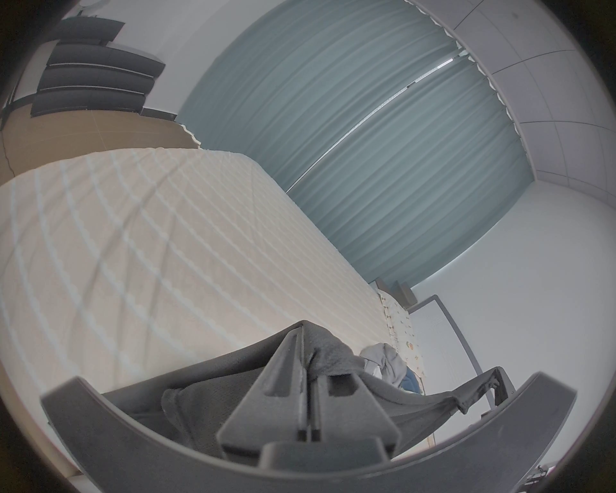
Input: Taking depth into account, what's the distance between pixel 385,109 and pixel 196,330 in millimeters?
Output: 1769 millimeters
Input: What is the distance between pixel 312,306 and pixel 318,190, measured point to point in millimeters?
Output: 1142 millimeters
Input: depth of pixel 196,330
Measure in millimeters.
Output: 251 millimeters
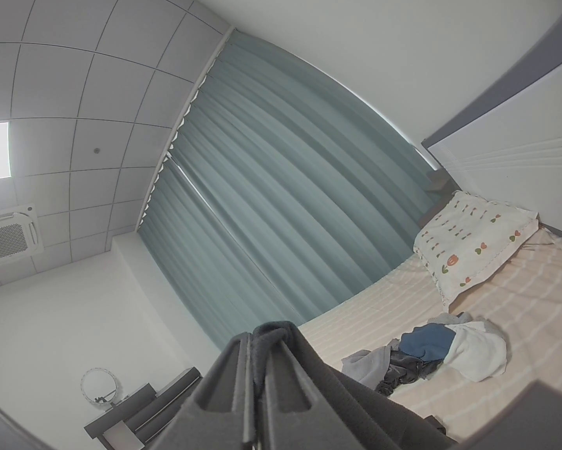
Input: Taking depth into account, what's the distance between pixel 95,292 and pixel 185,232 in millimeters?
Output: 1838 millimeters
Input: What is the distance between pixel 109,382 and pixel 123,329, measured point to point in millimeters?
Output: 810 millimeters
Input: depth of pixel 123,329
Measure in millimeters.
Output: 2202 millimeters
